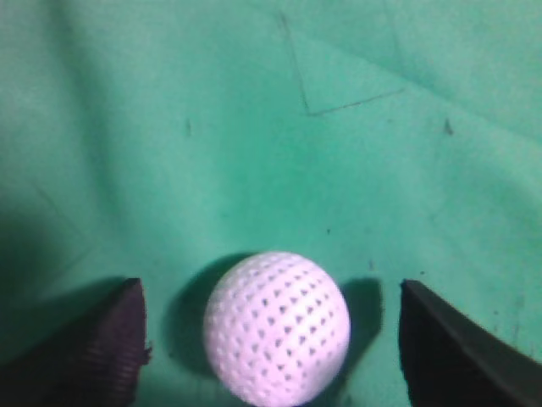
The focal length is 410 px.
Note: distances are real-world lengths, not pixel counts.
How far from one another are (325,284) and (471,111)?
75 mm

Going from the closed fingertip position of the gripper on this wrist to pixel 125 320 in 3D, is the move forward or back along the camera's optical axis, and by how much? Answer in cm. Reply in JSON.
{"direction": "back", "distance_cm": 2.5}

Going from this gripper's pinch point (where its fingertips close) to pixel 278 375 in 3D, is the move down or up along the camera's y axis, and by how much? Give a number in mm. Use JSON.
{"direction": "down", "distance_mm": 21}

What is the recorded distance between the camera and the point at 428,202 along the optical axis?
0.137 m

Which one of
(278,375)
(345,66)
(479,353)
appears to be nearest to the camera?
(479,353)

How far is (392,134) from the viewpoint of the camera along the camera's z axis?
13.1 centimetres

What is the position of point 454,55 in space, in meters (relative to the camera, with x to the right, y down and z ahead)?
(0.058, -0.042, 0.133)

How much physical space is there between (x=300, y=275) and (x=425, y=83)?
74mm

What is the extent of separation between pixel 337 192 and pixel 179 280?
0.182 ft

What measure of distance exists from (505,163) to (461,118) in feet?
0.069

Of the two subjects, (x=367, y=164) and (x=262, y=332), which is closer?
(x=262, y=332)

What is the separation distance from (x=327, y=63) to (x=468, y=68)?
0.152 ft

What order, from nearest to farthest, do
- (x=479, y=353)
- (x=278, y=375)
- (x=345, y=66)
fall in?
1. (x=479, y=353)
2. (x=278, y=375)
3. (x=345, y=66)

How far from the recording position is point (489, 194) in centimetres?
14.0

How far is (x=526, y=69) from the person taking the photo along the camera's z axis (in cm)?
13.4

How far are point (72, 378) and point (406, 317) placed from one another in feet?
0.211

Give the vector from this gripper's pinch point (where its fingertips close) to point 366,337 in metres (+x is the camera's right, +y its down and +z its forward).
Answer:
(0.032, 0.024, 0.017)

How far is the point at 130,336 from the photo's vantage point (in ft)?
0.285

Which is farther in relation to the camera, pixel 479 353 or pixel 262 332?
pixel 262 332

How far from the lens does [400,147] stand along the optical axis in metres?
0.132

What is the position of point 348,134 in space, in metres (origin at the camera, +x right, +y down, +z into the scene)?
(0.023, -0.017, 0.129)

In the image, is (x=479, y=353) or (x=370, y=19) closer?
(x=479, y=353)

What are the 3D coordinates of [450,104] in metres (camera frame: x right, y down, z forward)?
(0.058, -0.027, 0.136)

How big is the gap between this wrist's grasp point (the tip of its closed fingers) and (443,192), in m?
0.064

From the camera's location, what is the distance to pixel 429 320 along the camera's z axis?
0.277ft

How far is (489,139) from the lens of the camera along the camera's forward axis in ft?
0.450

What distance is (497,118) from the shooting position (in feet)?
0.447
